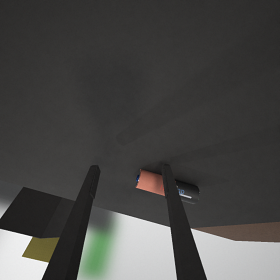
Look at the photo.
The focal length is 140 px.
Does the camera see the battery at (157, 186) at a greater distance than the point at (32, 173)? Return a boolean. False
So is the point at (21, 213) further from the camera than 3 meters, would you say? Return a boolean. False
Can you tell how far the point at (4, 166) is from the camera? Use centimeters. In this image, the depth of the point at (4, 166) is roughly 27.0 centimeters.
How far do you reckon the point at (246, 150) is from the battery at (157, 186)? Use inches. A straight line from the point at (246, 150) to the battery at (157, 186) would be 3.4 inches long.
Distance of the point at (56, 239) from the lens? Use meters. From where the picture was taken, the point at (56, 239) is about 1.713 meters away.
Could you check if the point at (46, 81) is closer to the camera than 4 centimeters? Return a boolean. False
